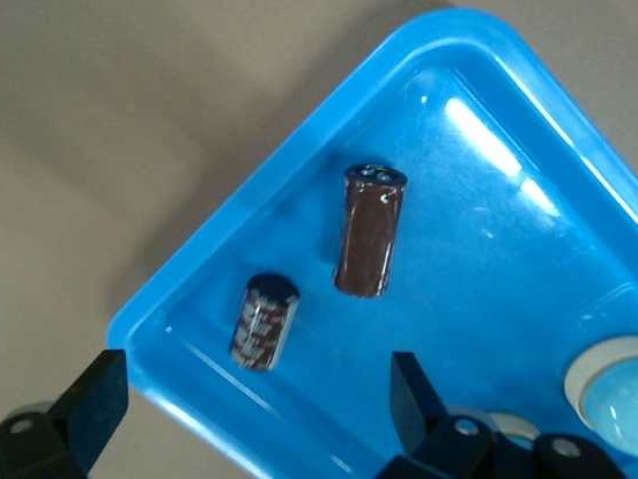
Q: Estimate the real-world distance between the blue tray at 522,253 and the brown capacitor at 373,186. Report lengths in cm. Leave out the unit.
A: 10.1
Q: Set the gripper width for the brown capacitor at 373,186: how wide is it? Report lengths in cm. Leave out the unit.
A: 2.5
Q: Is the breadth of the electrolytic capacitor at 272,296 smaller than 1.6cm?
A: No.
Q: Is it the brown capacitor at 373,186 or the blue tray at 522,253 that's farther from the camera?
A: blue tray
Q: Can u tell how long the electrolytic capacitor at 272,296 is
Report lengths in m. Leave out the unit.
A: 0.052
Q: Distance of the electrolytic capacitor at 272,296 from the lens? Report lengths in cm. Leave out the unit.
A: 23.3
